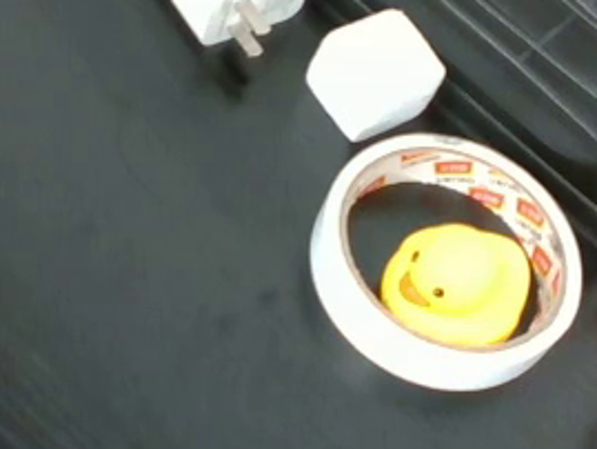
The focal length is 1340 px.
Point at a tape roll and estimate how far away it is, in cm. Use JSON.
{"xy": [456, 165], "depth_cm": 48.5}
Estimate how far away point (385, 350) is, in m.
0.440
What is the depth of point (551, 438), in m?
0.449
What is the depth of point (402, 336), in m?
0.435
